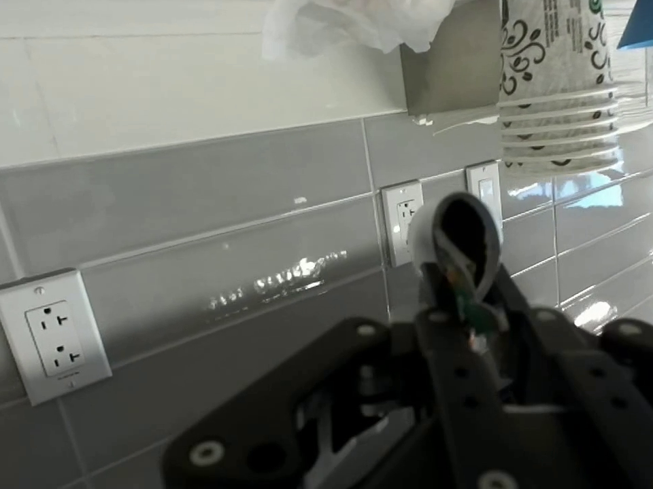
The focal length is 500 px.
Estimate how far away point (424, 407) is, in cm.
11.4
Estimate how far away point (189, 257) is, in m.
0.536
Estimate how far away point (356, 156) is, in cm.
64.3
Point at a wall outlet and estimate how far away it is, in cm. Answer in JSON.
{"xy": [42, 303], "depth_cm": 45.6}
